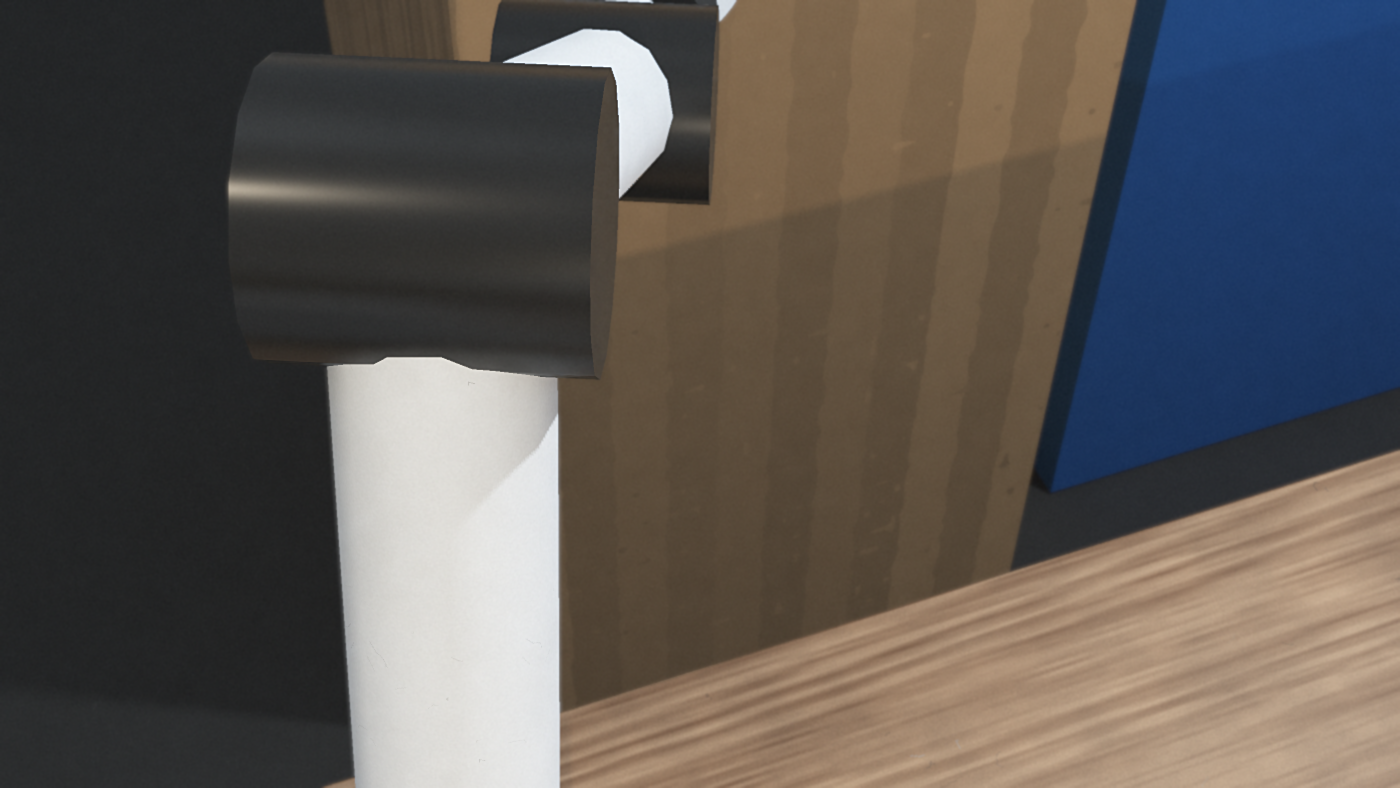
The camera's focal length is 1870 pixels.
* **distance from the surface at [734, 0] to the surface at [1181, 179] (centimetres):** 89
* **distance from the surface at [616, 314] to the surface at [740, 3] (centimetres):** 27
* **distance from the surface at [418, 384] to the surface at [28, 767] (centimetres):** 149
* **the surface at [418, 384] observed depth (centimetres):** 42
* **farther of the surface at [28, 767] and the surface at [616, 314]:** surface at [28, 767]
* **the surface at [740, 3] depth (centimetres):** 123
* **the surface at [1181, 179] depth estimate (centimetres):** 170
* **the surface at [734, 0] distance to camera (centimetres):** 91
